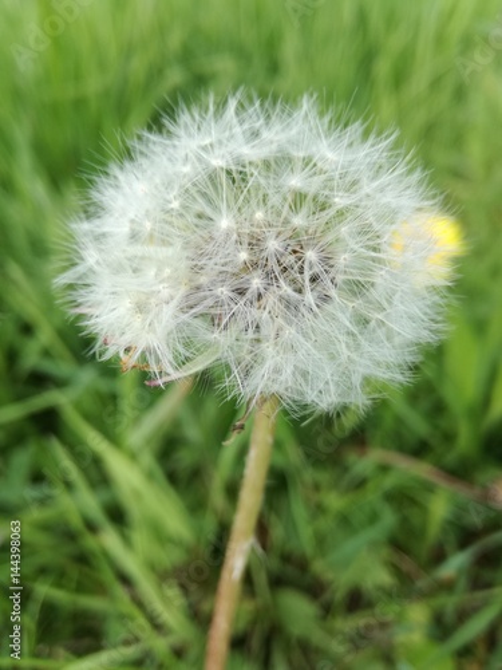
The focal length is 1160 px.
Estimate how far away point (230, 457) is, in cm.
19.4
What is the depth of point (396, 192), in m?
0.151
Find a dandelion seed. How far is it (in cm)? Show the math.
Pixel: (265, 256)
Endpoints: (78, 240), (450, 270)
Span in the image = sqrt((450 - 78)**2 + (270 - 240)**2) = 373 px
Real span ~ 4.7 cm
Distance from the camera = focal length * real span / span in the image = 1160 * 4.7 / 373 = 14.6 cm
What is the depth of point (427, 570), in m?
0.195
